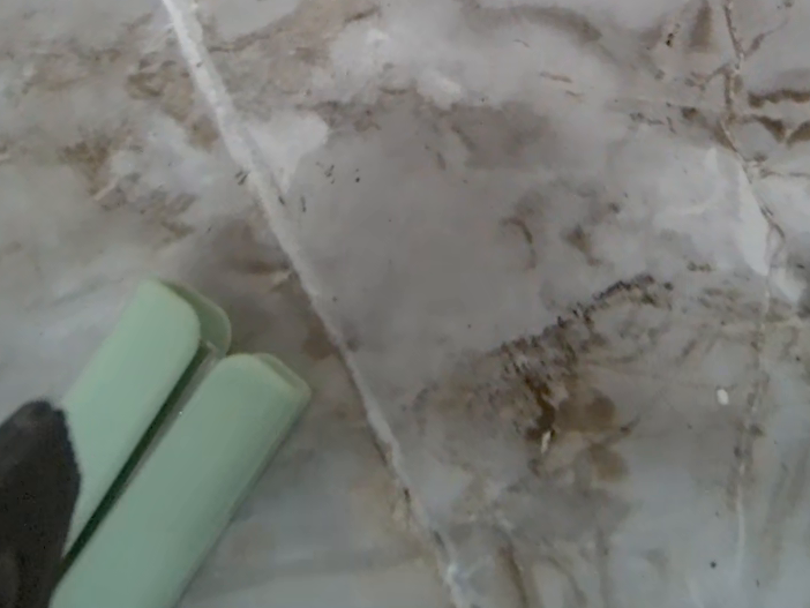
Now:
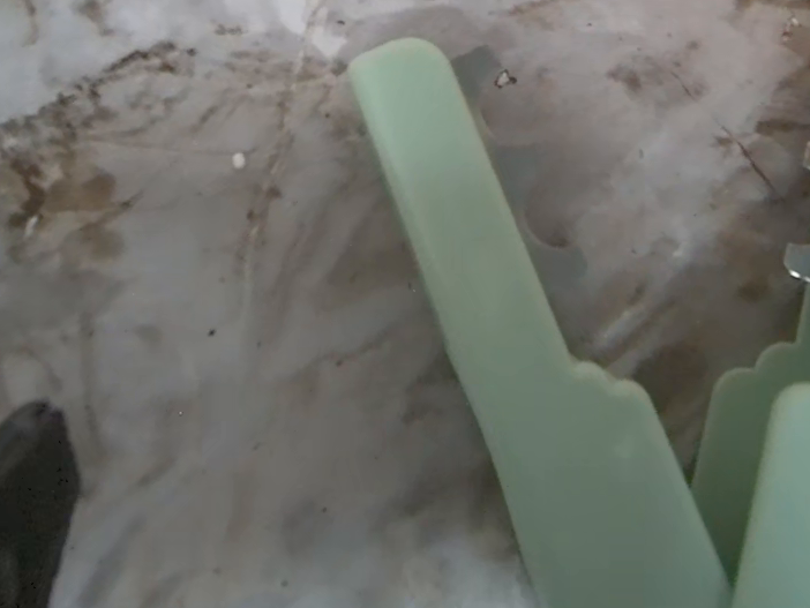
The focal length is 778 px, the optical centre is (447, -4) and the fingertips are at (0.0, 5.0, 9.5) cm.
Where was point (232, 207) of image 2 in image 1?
[719, 441]
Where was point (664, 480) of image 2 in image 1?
out of view
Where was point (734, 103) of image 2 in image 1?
out of view
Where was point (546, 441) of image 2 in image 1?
out of view
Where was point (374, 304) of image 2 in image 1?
out of view
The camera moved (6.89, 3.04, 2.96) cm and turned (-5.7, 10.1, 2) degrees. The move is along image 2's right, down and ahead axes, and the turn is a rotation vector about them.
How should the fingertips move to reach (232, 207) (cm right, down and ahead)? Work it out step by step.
In image 1: (719, 441)
Lens distortion: small
Corrected for the turn = (719, 441) rotated by (5.7, -10.1, -2) degrees = (576, 320)
Parallax in x = 576 - 232 = 344 px
Pixels from centre = 576 - 447 = 129 px
Depth = (focal length * move right - pixels from centre * move ahead) / parallax = (778 * 6.89 - 129 * 2.96) / 344 = (5360.42 - 381.84) / 344 = 4978.58 / 344 = 14.5 cm
Right of the camera: about -4.0 cm
Down from the camera: about 3.7 cm
From the fingertips = (right, down, depth) - fingertips = (-4.0, 3.7, 14.5) - (0.0, 5.0, 9.5) = (-4.0, -1.3, 5.0) cm
Between the fingers? no
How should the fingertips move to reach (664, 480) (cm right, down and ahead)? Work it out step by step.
In image 1: out of view, so can't triangulate
Estimated depth: about 12.2 cm
Right of the camera: about 3.4 cm
Down from the camera: about 7.1 cm
From the fingertips = (right, down, depth) - fingertips = (3.4, 7.1, 12.2) - (0.0, 5.0, 9.5) = (3.4, 2.1, 2.7) cm
Between the fingers? no
